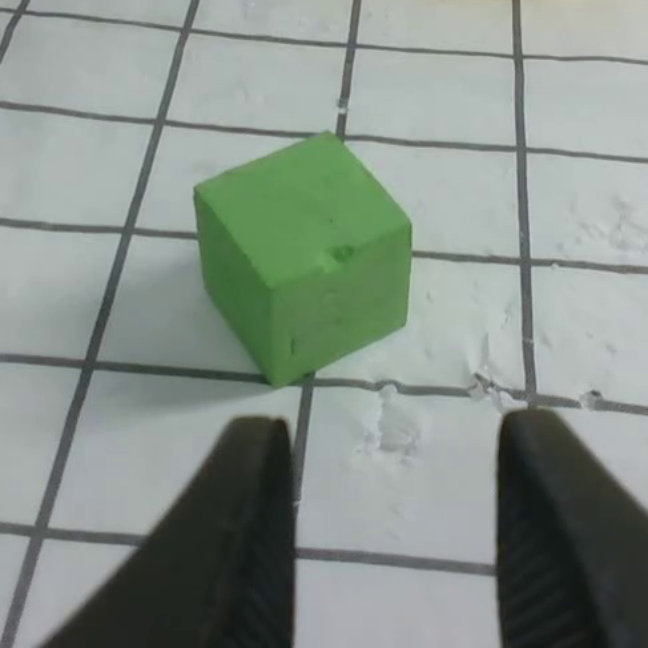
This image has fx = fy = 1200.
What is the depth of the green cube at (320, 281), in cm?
25.8
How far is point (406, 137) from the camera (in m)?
0.318
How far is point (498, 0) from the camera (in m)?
0.364
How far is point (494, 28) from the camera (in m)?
0.354
